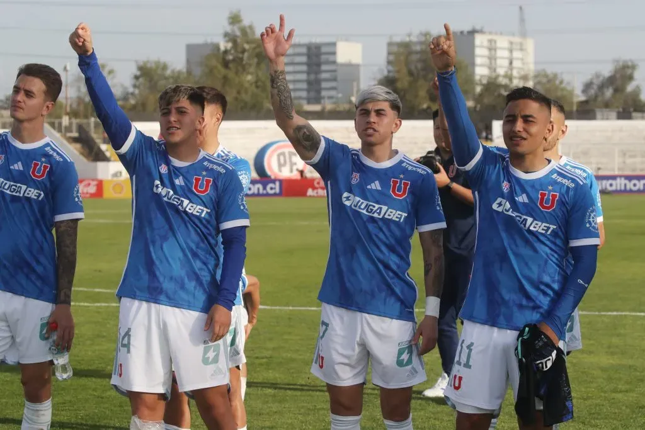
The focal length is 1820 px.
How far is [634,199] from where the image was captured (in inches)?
2771

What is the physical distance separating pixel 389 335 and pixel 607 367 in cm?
752

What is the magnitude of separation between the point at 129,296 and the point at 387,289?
1.50 meters

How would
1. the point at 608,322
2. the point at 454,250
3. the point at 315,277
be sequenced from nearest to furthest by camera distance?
the point at 454,250 → the point at 608,322 → the point at 315,277

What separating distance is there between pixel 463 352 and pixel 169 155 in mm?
1904

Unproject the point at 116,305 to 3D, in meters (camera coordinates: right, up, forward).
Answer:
(-2.77, -1.21, 24.42)

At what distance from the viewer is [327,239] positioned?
42.4 meters

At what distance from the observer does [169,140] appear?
379 inches

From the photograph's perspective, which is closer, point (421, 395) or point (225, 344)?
point (225, 344)

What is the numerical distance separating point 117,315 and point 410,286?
1272 centimetres

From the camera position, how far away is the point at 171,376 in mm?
9476

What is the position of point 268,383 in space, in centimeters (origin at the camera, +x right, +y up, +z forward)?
(-48, -150, 1612)

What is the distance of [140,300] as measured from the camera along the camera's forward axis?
9.39 metres

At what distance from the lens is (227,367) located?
31.8ft

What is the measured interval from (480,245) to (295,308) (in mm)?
14668

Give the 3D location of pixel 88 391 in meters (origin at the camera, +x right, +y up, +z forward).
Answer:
(-1.99, -1.50, 15.43)

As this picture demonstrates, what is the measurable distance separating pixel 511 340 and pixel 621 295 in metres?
17.2

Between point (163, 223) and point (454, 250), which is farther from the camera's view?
point (454, 250)

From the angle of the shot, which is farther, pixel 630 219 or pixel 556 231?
pixel 630 219

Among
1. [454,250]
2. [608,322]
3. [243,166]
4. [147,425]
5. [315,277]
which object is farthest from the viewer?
[315,277]

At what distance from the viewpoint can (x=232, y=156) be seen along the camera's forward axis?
483 inches

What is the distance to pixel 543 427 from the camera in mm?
9232

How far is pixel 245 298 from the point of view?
560 inches
